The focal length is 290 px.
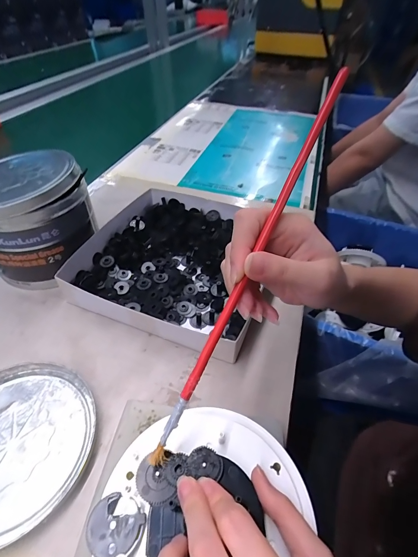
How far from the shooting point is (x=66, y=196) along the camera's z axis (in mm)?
301

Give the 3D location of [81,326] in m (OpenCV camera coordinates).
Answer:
(-0.136, 0.051, 0.311)

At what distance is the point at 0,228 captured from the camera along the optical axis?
0.285 metres

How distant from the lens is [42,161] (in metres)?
0.325

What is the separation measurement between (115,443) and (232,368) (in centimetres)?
11.8

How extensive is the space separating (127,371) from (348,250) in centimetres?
66.7

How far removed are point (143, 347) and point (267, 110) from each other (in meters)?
0.768

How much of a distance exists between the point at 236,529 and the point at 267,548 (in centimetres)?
1.5

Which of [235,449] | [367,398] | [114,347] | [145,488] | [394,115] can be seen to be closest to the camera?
[145,488]

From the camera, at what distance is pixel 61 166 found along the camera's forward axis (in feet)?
1.024

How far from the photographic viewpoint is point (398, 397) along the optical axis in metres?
0.473

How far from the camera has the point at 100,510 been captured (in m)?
0.167

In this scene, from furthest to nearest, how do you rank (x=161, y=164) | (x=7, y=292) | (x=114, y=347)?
(x=161, y=164)
(x=7, y=292)
(x=114, y=347)

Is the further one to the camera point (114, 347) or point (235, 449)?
point (114, 347)

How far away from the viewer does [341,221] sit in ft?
2.584

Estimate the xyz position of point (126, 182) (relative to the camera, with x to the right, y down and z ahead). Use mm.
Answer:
(-148, -171, 522)

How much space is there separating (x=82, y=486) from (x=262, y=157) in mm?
586

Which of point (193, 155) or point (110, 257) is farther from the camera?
point (193, 155)

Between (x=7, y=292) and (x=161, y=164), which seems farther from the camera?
(x=161, y=164)

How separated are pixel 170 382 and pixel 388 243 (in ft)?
2.416

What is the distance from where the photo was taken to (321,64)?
1200 millimetres

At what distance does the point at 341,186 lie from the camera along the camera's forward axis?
83.8cm

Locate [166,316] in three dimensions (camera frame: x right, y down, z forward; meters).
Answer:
(-0.045, 0.041, 0.312)
